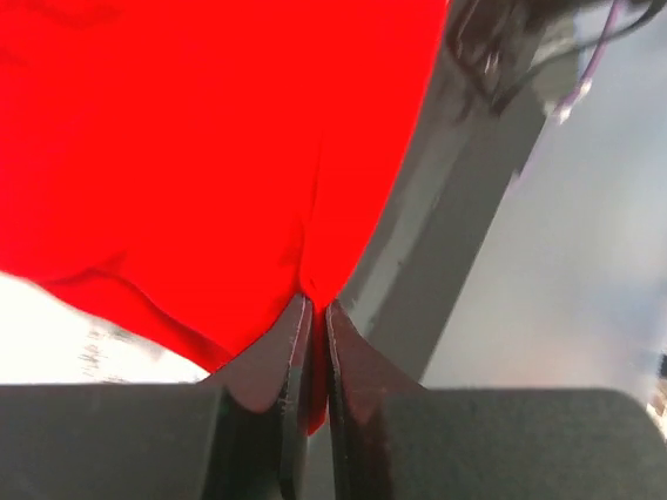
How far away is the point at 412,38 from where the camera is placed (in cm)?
18.9

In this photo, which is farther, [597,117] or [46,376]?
[597,117]

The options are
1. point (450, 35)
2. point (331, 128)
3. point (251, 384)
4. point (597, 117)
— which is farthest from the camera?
point (597, 117)

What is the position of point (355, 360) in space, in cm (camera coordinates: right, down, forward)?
(0.4, 2.2, 9.1)

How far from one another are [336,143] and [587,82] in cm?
32.6

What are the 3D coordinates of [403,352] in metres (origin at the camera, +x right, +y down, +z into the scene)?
(0.042, 0.062, 0.281)

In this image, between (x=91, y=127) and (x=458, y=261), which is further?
(x=458, y=261)

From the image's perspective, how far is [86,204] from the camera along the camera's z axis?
0.166m

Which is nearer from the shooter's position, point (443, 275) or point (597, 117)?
point (443, 275)

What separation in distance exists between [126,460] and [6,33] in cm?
17.9

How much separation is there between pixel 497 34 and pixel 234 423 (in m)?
0.340

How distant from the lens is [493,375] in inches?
13.48

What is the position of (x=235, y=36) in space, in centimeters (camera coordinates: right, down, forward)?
(-4.0, -8.6, 18.5)

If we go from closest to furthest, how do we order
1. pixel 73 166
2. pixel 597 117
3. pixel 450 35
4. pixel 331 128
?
1. pixel 73 166
2. pixel 331 128
3. pixel 450 35
4. pixel 597 117

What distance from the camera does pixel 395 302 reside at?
27.4 cm

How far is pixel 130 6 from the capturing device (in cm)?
16.9

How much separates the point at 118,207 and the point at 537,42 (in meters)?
0.324

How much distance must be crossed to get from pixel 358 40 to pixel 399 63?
2.0cm

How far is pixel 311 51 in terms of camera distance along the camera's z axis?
191 mm

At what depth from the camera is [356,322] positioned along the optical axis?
256 millimetres

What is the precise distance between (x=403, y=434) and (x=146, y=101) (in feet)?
0.572

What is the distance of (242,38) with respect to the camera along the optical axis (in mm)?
185

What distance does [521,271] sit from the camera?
358mm
